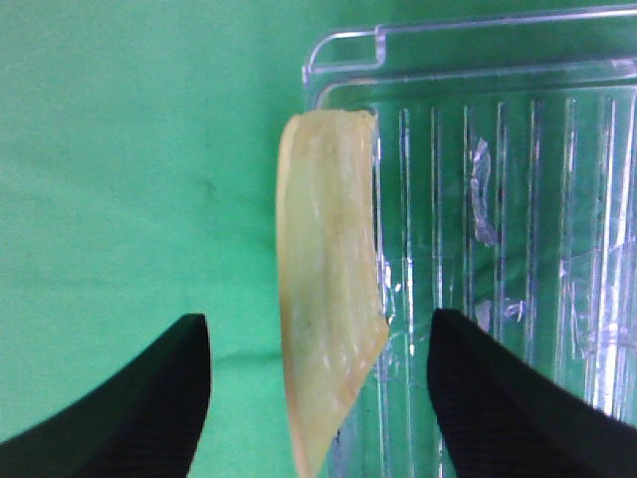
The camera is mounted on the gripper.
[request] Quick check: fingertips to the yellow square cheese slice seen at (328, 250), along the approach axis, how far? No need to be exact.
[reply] 1 inch
